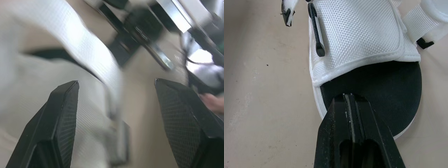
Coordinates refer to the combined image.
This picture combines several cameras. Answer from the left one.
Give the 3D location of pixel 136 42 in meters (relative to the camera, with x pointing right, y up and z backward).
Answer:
(0.027, 0.047, -0.194)

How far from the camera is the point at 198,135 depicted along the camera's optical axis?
0.061 meters

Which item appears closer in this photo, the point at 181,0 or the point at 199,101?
the point at 199,101

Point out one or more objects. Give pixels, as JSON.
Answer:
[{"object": "white strap", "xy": [76, 52]}]

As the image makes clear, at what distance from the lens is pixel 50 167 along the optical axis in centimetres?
6.1

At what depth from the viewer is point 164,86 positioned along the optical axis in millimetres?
91

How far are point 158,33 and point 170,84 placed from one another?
0.371 feet

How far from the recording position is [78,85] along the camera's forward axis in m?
0.097

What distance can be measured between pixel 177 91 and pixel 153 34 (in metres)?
0.122

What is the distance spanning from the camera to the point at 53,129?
0.197ft

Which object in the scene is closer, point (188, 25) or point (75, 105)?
point (75, 105)

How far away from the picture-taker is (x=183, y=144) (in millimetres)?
71

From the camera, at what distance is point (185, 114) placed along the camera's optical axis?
0.068m

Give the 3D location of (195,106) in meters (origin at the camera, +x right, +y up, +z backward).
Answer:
(0.032, -0.008, -0.068)

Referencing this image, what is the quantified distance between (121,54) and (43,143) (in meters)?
0.154

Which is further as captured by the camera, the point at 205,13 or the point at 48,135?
the point at 205,13

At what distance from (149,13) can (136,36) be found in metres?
0.027

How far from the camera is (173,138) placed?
81 millimetres
